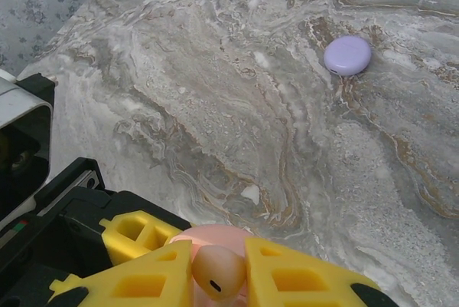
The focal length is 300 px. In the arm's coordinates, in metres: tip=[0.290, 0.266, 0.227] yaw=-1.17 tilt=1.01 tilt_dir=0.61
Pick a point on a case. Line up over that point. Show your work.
Case: at (216, 235)
Going straight down, the gripper lands at: (218, 253)
Gap right in the picture ≈ -0.005 m
Gap up in the picture ≈ 0.009 m
Picture right, in the arm's axes = (cos(yaw), sin(yaw)) = (cos(-1.17), sin(-1.17)) = (0.390, -0.921)
Picture up, in the arm's axes = (-sin(yaw), cos(yaw)) = (0.921, 0.390)
Move = gap right × picture right + gap up × picture up = -0.005 × (0.390, -0.921) + 0.009 × (0.921, 0.390) = (0.006, 0.008) m
New position = tip + move = (0.290, 0.266) + (0.006, 0.008) = (0.296, 0.274) m
Distance to move = √(0.006² + 0.008²) = 0.010 m
Already lined up (within 0.02 m)? 0.010 < 0.02, so yes
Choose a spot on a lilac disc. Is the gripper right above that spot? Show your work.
Lilac disc: at (347, 55)
Going straight down, the gripper lands at: (218, 253)
Gap right in the picture ≈ 0.096 m
Gap up in the picture ≈ 0.229 m
Picture right, in the arm's axes = (cos(yaw), sin(yaw)) = (cos(-1.17), sin(-1.17)) = (0.390, -0.921)
Picture up, in the arm's axes = (-sin(yaw), cos(yaw)) = (0.921, 0.390)
Move = gap right × picture right + gap up × picture up = 0.096 × (0.390, -0.921) + 0.229 × (0.921, 0.390) = (0.248, 0.001) m
New position = tip + move = (0.290, 0.266) + (0.248, 0.001) = (0.538, 0.267) m
Distance to move = √(0.248² + 0.001²) = 0.248 m
Lined up (within 0.02 m)? 0.248 ≥ 0.02, so no
